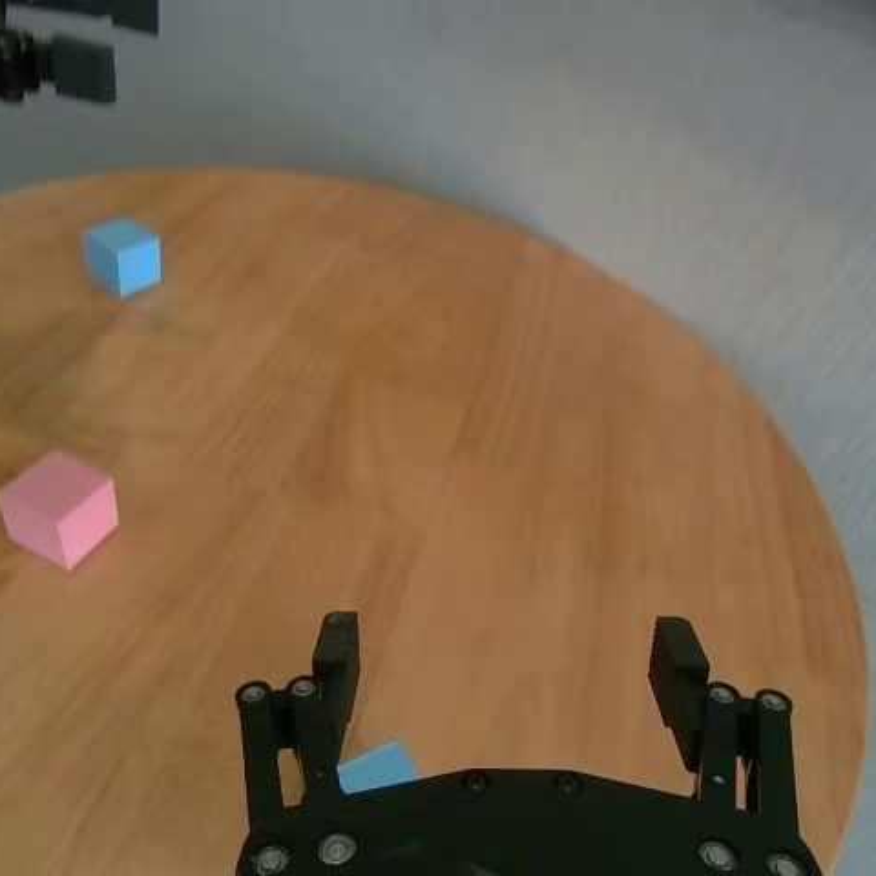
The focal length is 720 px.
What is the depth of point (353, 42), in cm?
65.8
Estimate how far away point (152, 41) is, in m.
0.855
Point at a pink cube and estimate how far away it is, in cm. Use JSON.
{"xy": [57, 506], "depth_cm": 28.1}
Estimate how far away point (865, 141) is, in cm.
43.2
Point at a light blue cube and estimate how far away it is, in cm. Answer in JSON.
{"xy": [121, 250], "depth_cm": 40.8}
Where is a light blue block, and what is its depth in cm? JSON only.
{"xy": [380, 767], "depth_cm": 23.9}
